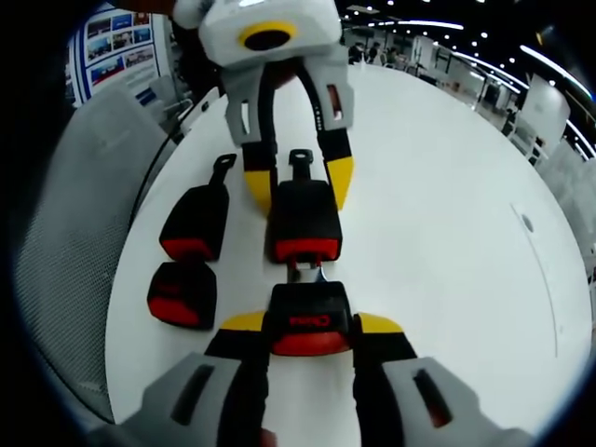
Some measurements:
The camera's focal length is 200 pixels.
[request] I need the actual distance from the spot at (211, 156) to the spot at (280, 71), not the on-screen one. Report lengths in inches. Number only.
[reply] 6.7
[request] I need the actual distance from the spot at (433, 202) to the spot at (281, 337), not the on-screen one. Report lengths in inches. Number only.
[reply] 8.4
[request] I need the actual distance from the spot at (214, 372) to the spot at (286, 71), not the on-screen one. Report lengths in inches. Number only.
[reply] 7.5
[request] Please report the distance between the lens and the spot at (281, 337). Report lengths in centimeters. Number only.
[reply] 10.1
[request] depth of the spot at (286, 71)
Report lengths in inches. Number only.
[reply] 4.7
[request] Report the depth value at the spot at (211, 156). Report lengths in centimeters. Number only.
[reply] 24.3
